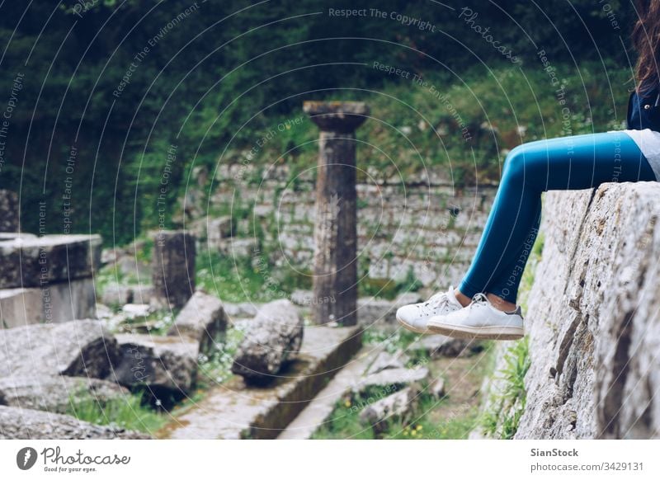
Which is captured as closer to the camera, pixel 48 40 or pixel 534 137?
pixel 534 137

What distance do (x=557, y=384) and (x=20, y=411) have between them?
2561 millimetres

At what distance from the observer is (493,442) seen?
8.87 ft

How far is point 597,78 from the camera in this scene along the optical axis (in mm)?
9773

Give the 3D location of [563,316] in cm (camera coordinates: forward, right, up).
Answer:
(290, 92, -30)

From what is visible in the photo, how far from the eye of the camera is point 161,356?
576 cm

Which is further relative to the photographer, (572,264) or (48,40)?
(48,40)

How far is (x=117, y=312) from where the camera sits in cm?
891

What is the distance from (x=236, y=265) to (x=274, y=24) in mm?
4324

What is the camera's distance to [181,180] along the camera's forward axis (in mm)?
12281

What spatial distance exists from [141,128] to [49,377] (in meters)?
9.26

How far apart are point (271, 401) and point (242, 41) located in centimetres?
839

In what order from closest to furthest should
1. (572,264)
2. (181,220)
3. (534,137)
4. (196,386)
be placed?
(572,264), (196,386), (534,137), (181,220)

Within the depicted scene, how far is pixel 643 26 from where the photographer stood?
95.5 inches

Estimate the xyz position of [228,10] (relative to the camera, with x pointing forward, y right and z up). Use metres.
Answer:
(12.95, -1.77, 4.03)

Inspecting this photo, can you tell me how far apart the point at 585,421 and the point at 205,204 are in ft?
31.3

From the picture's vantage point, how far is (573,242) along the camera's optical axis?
2.99 meters

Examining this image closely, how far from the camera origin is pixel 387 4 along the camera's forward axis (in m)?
11.7

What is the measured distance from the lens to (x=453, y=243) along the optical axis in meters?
9.19

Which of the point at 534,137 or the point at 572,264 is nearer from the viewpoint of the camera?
the point at 572,264

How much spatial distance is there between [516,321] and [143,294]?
7.75m

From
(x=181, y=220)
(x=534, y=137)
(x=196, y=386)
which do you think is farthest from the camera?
(x=181, y=220)

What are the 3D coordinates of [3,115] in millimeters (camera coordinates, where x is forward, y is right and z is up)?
(12773, -5646, 2148)
